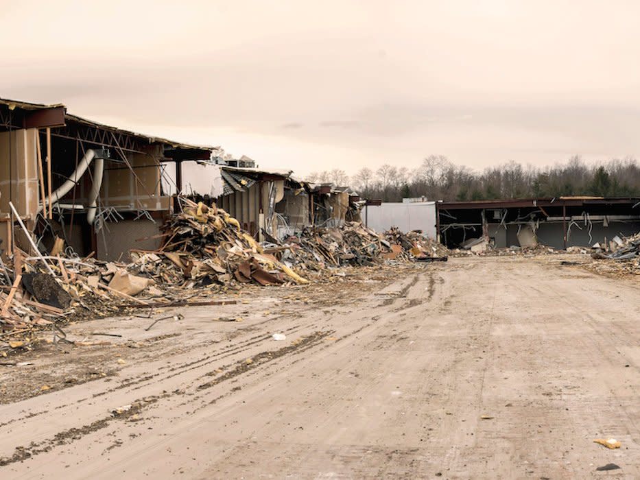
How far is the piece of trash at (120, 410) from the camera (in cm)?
597.7
